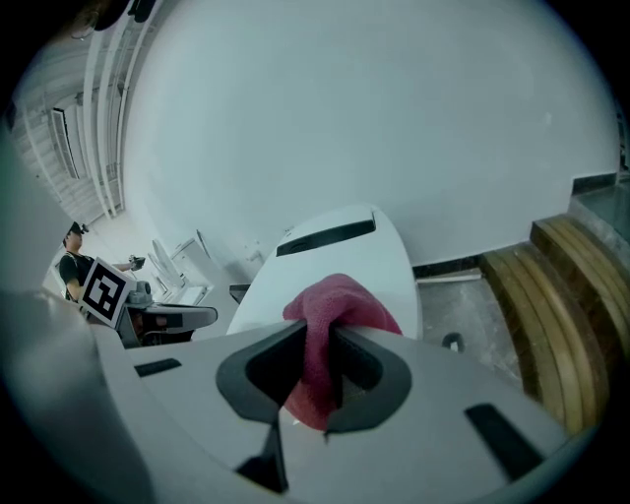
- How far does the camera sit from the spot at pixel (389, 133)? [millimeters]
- I'd estimate 403 millimeters.
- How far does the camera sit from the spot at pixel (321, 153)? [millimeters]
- I'd estimate 520 millimeters.
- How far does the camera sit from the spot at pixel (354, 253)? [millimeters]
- I'd estimate 308 millimeters.
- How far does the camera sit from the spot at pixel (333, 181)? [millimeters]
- I'd estimate 572 millimeters.
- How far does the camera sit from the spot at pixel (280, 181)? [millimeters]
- I'd estimate 645 millimeters.
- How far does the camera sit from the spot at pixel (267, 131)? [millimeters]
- I'd estimate 520 millimeters.
